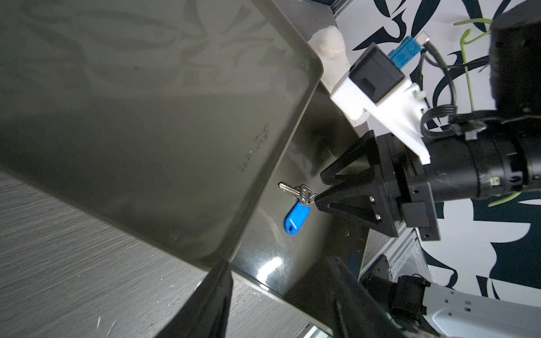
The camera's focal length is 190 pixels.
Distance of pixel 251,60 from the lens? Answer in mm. 157 mm.
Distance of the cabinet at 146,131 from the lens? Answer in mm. 108 mm.
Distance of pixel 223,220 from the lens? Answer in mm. 123 mm.
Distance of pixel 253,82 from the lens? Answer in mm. 154 mm.
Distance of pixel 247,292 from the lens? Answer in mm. 327 mm.
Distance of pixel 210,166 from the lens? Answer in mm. 125 mm.
